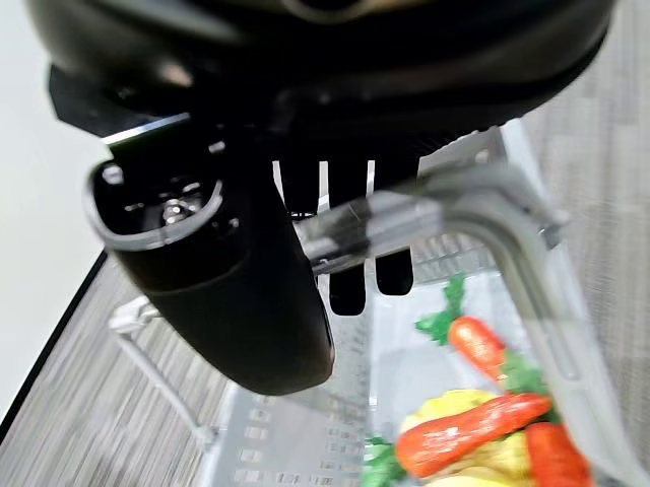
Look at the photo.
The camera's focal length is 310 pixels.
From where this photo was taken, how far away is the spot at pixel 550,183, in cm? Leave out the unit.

68.3

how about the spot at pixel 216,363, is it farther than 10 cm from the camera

no

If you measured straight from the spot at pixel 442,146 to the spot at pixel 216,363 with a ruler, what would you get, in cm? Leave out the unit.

7.2

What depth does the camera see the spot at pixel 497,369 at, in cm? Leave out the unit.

33.3

